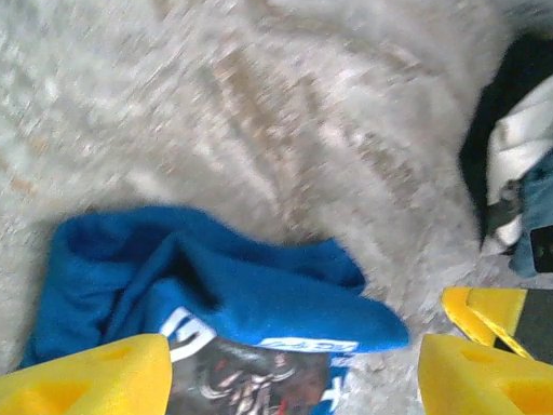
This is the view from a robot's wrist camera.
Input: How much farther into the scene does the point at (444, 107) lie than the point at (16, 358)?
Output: 24.0 cm
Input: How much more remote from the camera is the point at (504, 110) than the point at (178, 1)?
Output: 27.1 cm
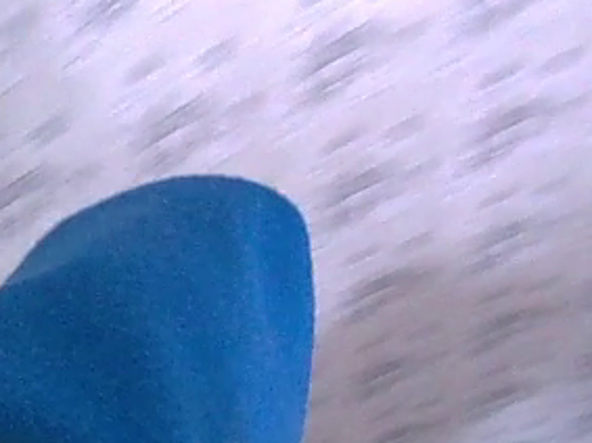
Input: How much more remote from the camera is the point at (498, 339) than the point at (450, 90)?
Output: 15.5 cm
